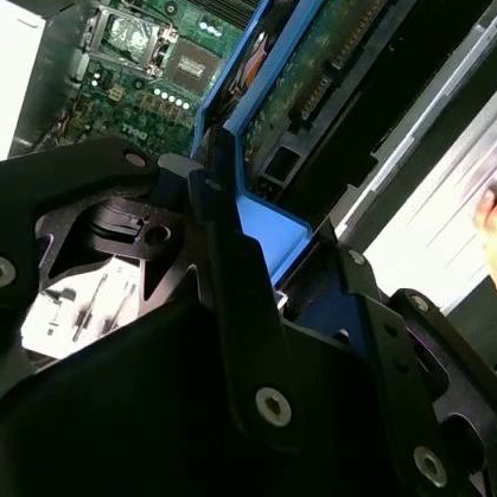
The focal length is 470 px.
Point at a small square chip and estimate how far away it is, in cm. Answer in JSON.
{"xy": [192, 64], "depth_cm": 42.7}
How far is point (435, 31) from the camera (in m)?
0.115
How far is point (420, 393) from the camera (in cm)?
8.4
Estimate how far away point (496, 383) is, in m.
0.104
